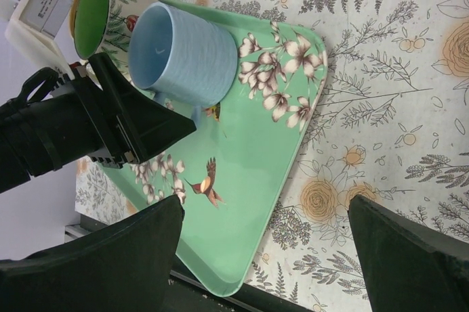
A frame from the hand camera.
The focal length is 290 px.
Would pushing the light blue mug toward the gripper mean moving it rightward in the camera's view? Yes.
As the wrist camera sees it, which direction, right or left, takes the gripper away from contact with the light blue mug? Right.
